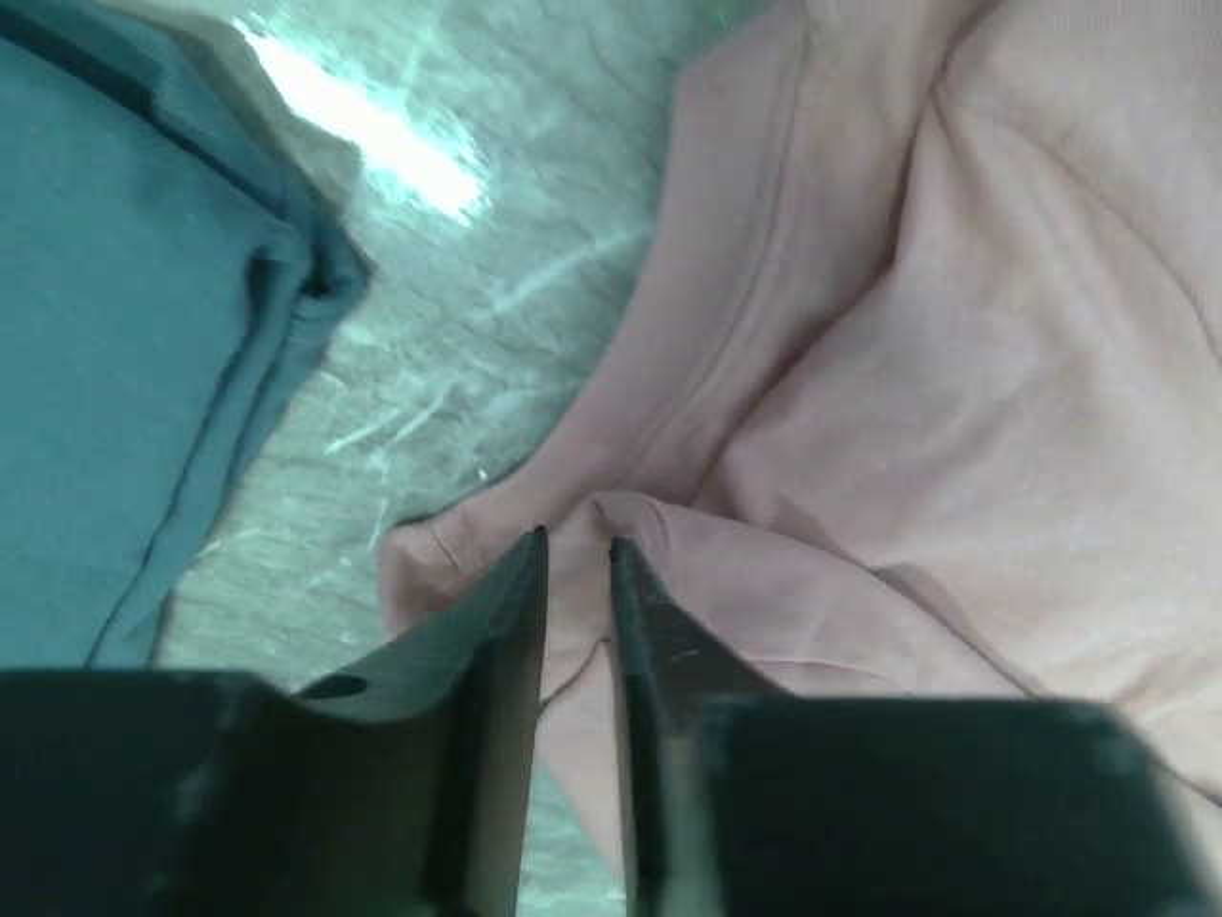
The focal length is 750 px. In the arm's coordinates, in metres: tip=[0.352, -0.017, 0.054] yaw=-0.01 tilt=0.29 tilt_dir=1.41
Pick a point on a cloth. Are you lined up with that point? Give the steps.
Cloth: at (898, 419)
Going straight down, the gripper lands at: (578, 442)
Error right in the picture ≈ 0.075 m
Error up in the picture ≈ 0.010 m
Picture right, in the arm's axes = (cos(yaw), sin(yaw)) = (cos(-0.01), sin(-0.01)) = (1.000, -0.010)
Picture up, in the arm's axes = (-sin(yaw), cos(yaw)) = (0.010, 1.000)
Move = error right · picture right + error up · picture up = 0.075 · (1.000, -0.010) + 0.010 · (0.010, 1.000) = (0.075, 0.009) m
Target = tip + move = (0.352, -0.017) + (0.075, 0.009) = (0.427, -0.008) m
Length of the move = √(0.075² + 0.009²) = 0.076 m
Lined up (within 0.02 m)? 0.076 ≥ 0.02, so no
